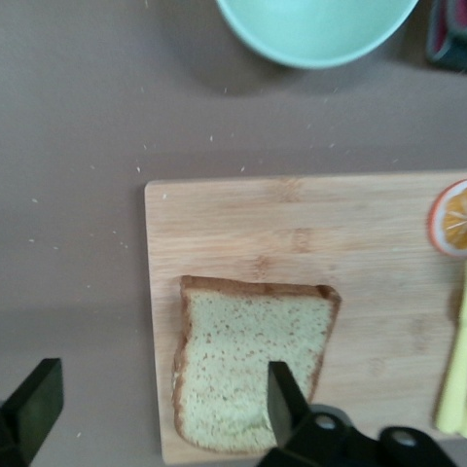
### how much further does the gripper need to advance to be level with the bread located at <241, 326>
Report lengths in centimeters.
I'd say 10.3 cm.

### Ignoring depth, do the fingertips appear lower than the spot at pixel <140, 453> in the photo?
No.

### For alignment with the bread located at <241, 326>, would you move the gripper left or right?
Easy: right.

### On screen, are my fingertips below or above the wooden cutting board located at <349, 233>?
In the picture, the fingertips are below the wooden cutting board located at <349, 233>.

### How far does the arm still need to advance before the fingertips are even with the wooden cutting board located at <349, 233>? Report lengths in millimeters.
114 mm ahead.

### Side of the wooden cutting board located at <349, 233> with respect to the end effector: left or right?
Right!

